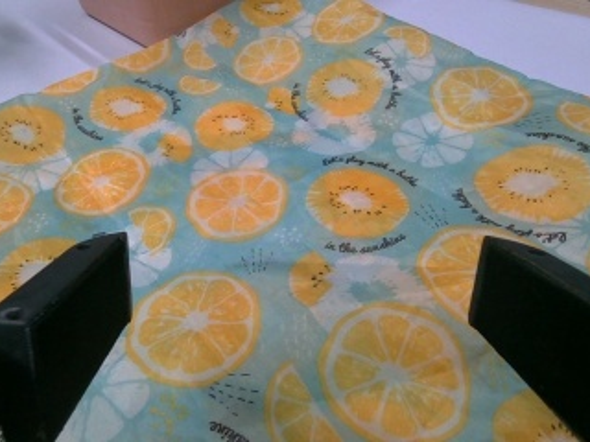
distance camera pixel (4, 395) 0.056 meters.
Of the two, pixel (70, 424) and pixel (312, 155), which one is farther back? Pixel (312, 155).
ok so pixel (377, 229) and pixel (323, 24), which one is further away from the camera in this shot Pixel (323, 24).
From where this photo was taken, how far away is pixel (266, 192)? 0.206 meters.
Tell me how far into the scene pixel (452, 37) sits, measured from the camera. 0.314 meters.
